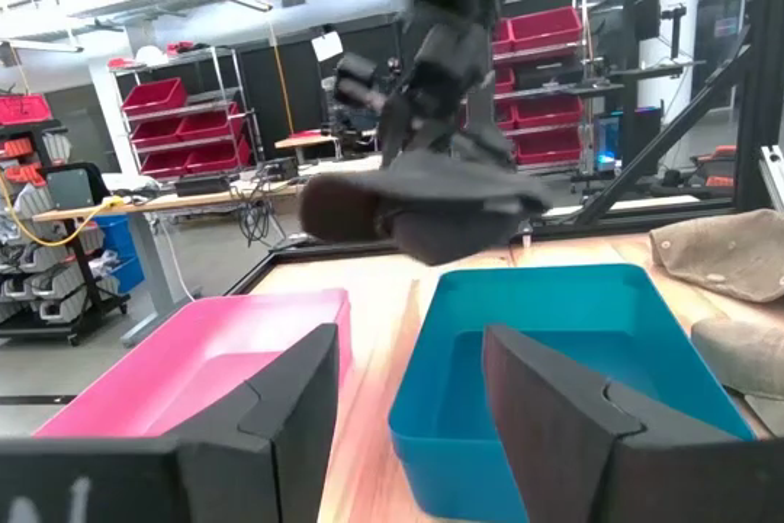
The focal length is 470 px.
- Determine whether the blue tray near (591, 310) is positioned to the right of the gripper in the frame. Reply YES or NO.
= YES
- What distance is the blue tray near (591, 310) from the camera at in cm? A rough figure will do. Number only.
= 46
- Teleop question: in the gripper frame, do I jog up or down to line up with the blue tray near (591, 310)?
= down
